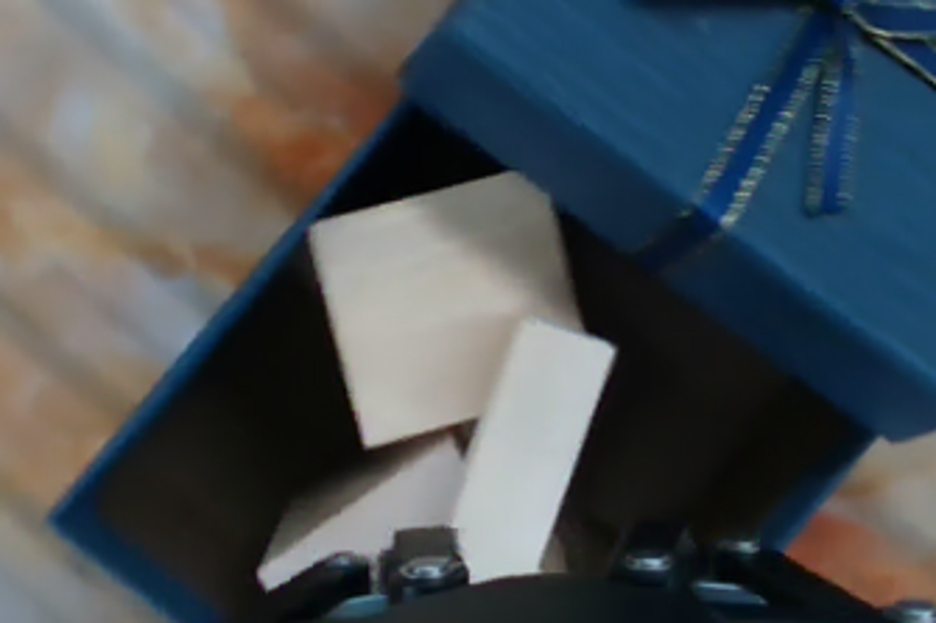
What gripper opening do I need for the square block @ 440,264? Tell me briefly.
Maybe 60 millimeters.

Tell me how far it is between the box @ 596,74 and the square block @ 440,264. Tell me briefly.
It comes to 66 millimeters.

